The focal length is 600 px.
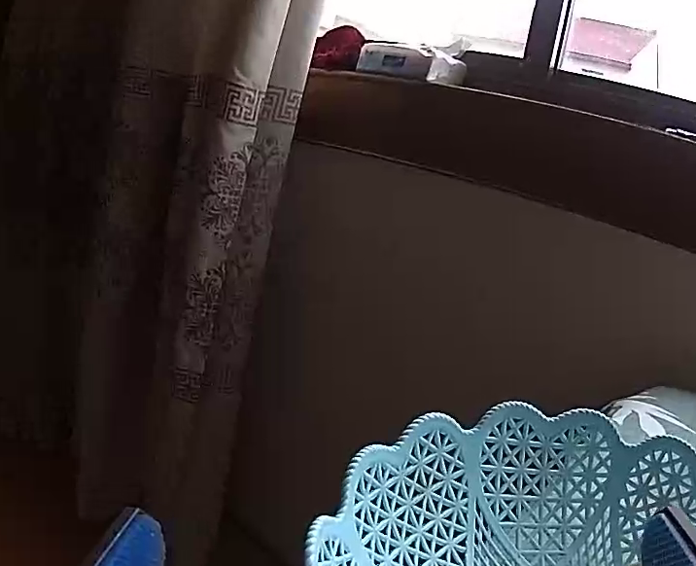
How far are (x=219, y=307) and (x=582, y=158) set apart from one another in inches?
20.64

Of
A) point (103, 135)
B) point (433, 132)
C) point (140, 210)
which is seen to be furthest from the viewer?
point (103, 135)

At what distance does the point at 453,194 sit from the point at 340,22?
0.452 metres

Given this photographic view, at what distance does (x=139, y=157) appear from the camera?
0.887m

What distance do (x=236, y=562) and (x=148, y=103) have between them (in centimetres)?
85.6

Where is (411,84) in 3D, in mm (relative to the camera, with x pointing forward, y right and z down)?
(767, 81, -267)

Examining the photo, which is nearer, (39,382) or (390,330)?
(390,330)

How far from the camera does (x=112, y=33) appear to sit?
1003mm

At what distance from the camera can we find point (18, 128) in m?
1.115

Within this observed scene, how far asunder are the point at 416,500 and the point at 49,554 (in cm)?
111.7

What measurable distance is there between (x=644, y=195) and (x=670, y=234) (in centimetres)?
5.0

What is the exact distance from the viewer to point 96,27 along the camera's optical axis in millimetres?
1014

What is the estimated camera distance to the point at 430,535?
213 mm

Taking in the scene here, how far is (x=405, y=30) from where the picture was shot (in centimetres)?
90.3

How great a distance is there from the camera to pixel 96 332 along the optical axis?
3.147ft

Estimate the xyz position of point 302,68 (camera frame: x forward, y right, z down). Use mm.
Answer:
(802, -66, -301)

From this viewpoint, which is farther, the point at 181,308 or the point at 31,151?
the point at 31,151

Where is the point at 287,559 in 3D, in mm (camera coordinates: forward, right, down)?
(1015, -119, 504)

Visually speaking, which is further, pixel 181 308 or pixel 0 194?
pixel 0 194

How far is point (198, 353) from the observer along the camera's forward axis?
84.8 cm

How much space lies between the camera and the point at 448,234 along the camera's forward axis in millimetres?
745

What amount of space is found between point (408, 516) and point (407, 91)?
0.658 meters

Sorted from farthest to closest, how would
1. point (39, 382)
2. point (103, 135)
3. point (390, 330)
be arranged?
1. point (39, 382)
2. point (103, 135)
3. point (390, 330)
